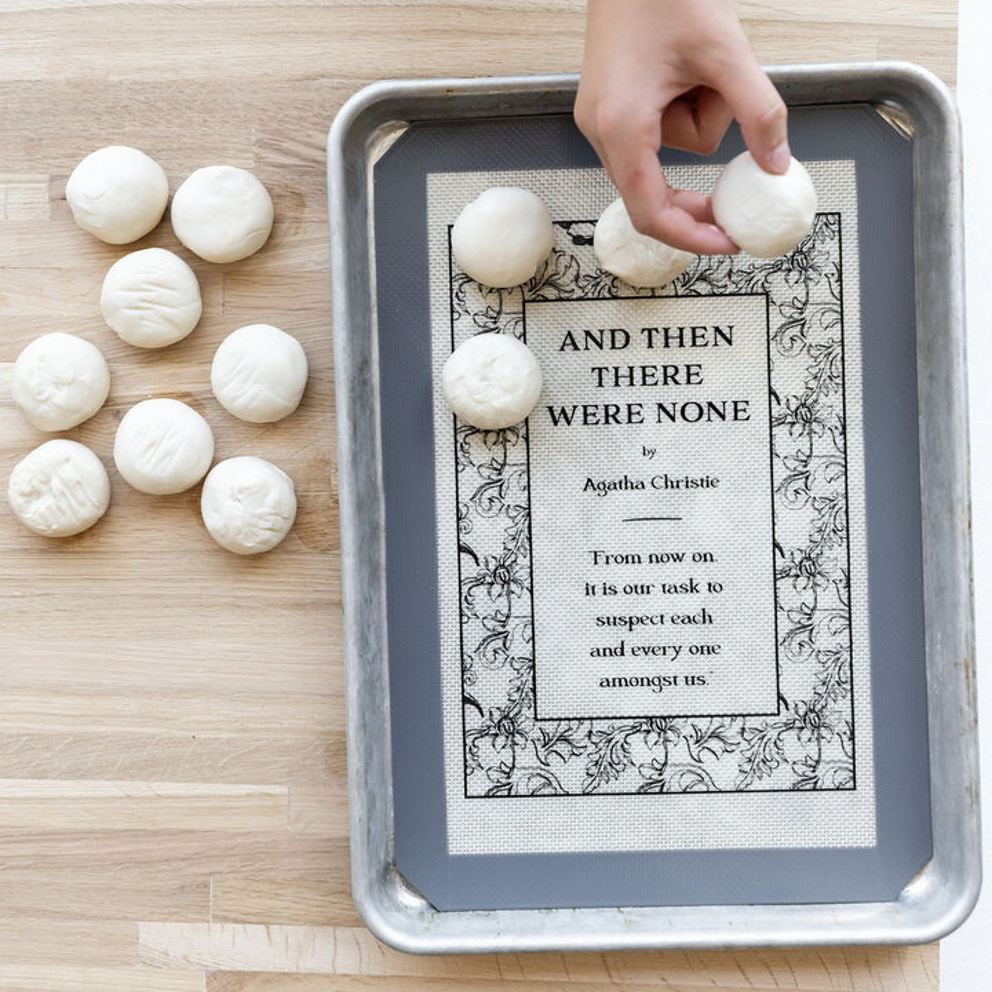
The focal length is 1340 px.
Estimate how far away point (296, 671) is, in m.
0.52
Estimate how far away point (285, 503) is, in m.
0.51
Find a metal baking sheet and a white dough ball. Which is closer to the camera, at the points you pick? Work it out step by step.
Metal baking sheet: at (900, 546), depth ≈ 50.9 cm
White dough ball: at (763, 205), depth ≈ 45.5 cm
Compare the depths: 45.5 < 50.9
Answer: white dough ball
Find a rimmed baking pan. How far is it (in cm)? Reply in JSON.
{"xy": [659, 546], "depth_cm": 51.3}
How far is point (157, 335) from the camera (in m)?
0.51
